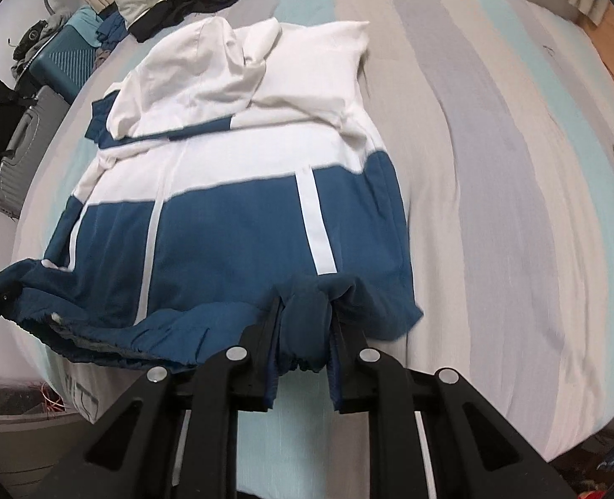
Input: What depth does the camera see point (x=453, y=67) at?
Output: 305 mm.
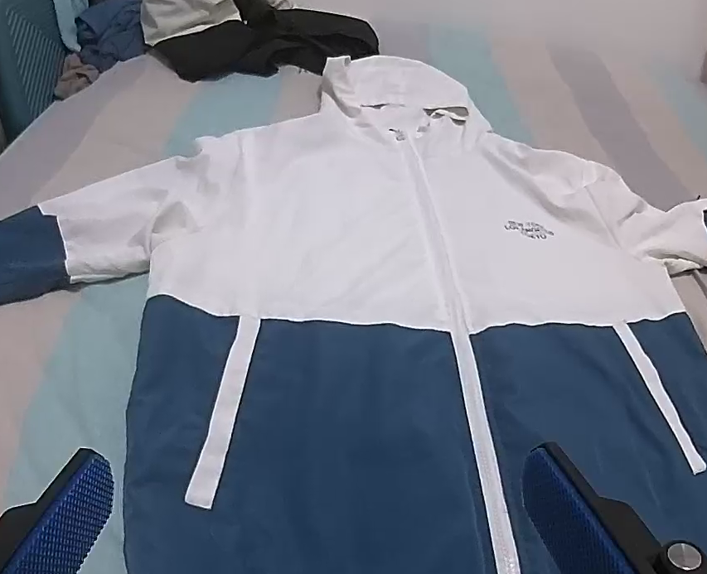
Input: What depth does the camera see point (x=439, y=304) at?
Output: 479 mm.
